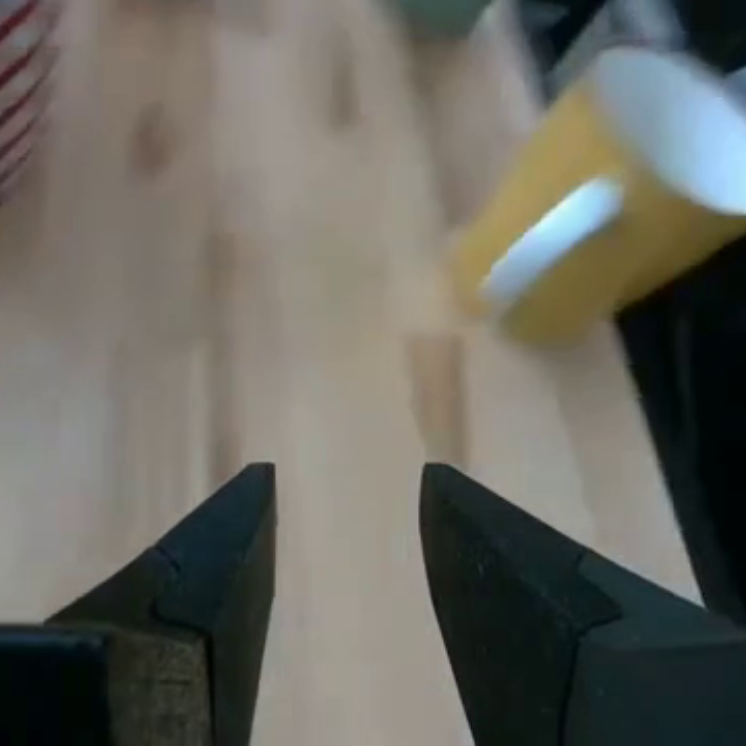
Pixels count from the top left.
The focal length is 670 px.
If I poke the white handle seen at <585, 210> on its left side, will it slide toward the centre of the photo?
no
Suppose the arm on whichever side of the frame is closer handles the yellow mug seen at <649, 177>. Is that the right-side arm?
yes
